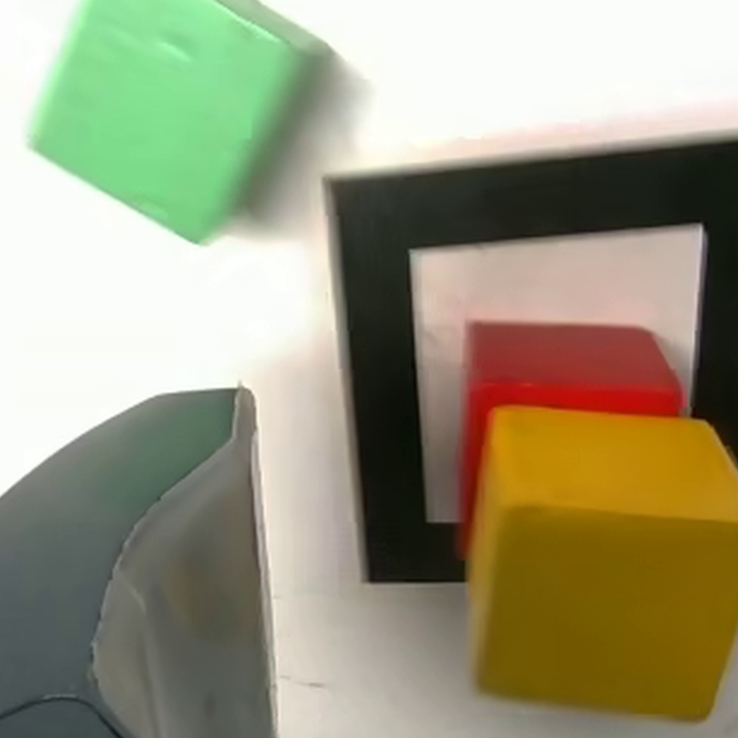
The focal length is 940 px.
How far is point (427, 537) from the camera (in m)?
0.244
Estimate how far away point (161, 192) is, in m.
0.175
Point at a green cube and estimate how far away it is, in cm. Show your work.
Position in the image: (180, 75)
Endpoints: (72, 33), (267, 146)
Apparent span = sqrt((267 - 72)^2 + (146 - 33)^2) = 225 px
Physical span ≈ 4.0 cm
Depth = focal length * physical span / apparent span = 940 * 4.0 / 225 = 16.7 cm
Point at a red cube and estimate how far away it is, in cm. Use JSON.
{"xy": [542, 365], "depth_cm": 19.1}
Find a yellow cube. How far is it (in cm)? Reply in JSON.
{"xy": [616, 545], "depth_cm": 14.7}
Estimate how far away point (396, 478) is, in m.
0.238
